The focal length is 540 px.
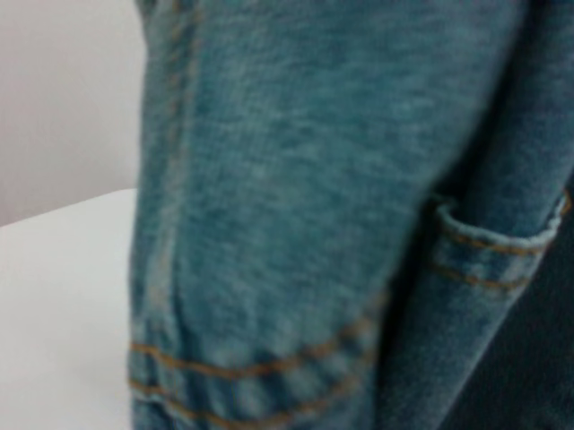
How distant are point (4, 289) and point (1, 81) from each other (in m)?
0.234

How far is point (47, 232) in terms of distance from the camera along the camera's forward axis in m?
0.604

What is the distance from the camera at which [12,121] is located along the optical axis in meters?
0.596

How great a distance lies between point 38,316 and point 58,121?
0.278m

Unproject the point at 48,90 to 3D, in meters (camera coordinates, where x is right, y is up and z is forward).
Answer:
(-0.269, 0.139, 0.604)

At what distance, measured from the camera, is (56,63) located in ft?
1.961

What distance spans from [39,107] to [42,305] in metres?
0.262

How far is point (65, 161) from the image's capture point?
0.646 meters

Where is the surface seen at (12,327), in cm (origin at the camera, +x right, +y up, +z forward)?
(-21.2, -8.4, 41.5)

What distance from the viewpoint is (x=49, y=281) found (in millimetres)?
488

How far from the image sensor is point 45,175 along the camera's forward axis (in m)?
0.639

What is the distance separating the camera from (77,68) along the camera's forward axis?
61.0 centimetres

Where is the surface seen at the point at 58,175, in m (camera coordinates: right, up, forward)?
(-0.277, 0.049, 0.648)

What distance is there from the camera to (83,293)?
1.506ft

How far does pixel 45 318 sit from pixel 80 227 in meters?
0.204

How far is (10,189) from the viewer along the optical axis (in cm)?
62.2

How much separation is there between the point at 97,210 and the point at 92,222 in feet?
0.145

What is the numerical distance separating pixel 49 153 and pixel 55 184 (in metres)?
0.038
